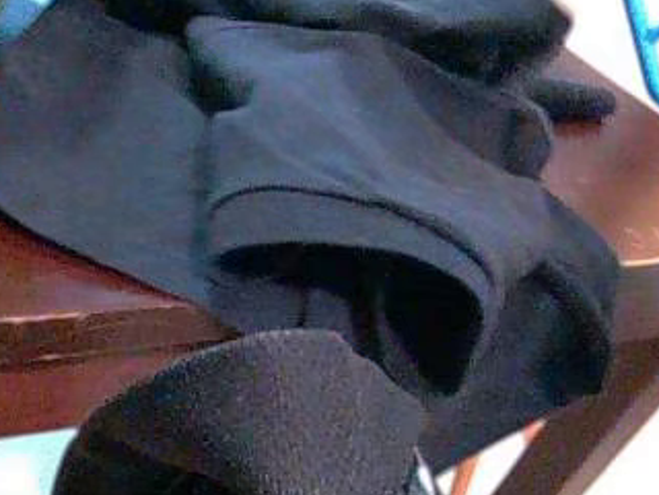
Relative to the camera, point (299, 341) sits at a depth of 8.5 centimeters.
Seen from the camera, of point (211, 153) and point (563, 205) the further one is point (563, 205).
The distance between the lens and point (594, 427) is 56.5 centimeters.
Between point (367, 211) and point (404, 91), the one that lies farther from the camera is point (404, 91).
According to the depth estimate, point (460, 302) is 27.4 centimeters from the camera.
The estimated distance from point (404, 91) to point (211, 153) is 9.2 centimeters.
